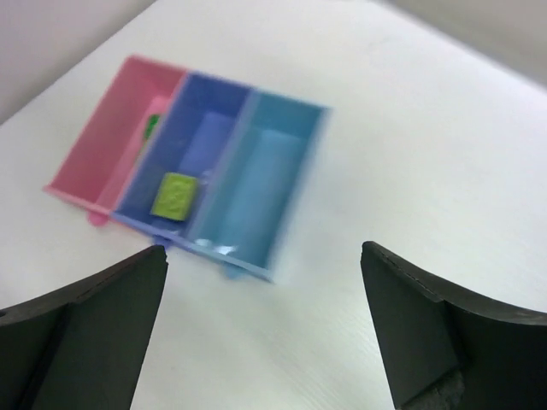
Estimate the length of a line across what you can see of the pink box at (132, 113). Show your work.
Actual size: about 16.6 cm
Edges: (76, 204), (164, 64)
Apparent size = sqrt((164 - 76)^2 + (204 - 64)^2) = 165 px
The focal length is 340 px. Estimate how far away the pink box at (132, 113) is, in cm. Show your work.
Distance from the camera = focal length * actual size / apparent size = 340 * 16.6 / 165 = 34.2 cm
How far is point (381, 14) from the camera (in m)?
0.453
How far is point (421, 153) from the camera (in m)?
0.379
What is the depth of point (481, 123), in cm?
38.7
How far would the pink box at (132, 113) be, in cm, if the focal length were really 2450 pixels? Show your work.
Distance from the camera = focal length * actual size / apparent size = 2450 * 16.6 / 165 = 246.5 cm
